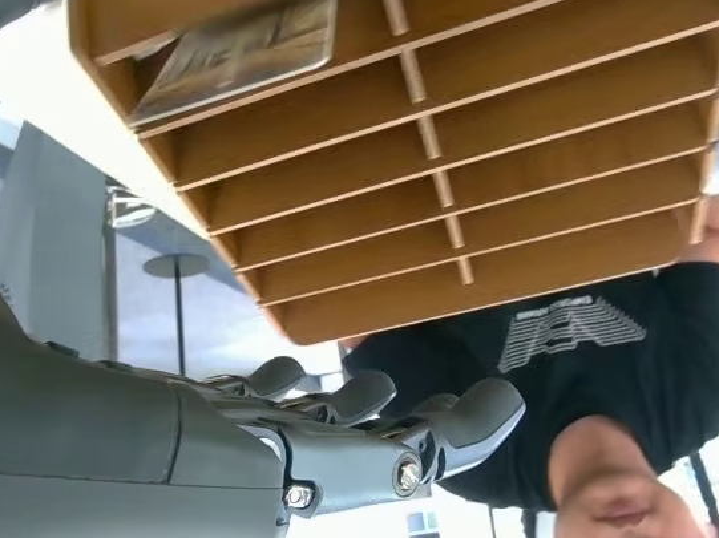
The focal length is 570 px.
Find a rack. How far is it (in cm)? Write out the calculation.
Location: (396, 161)
Edge pixels: (141, 143), (713, 143)
Apparent size = 713 - 141 = 572 px
Real size ≈ 20.9 cm
Depth = focal length × real size / apparent size = 570 × 20.9 / 572 = 20.8 cm
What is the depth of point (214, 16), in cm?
17.1
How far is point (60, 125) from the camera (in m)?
0.320
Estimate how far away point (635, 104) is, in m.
0.198
